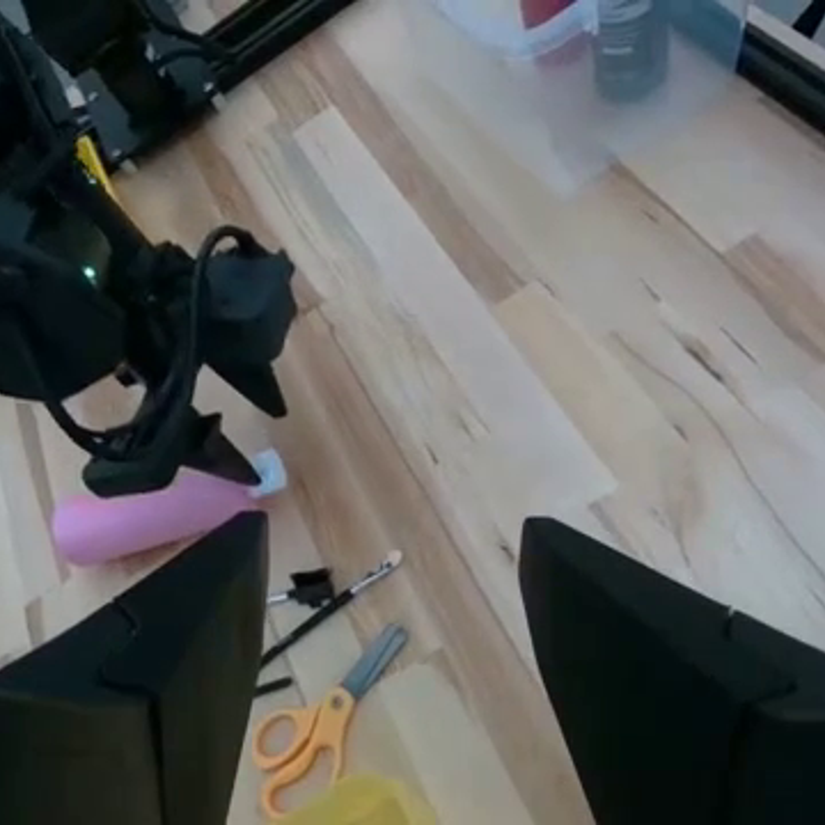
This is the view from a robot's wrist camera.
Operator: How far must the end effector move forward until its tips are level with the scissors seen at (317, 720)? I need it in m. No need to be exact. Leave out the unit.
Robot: 0.24
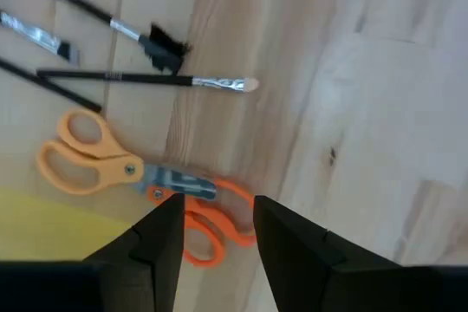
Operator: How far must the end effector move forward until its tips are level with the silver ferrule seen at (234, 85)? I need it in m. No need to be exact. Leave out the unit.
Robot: 0.08
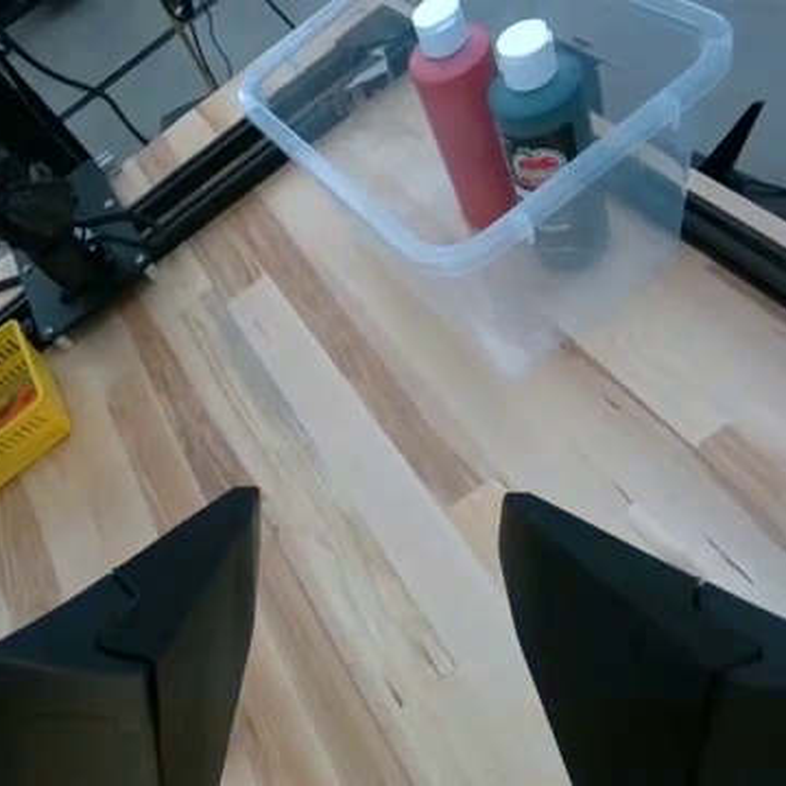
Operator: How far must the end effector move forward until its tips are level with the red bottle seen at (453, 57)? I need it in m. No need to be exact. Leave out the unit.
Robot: 0.36
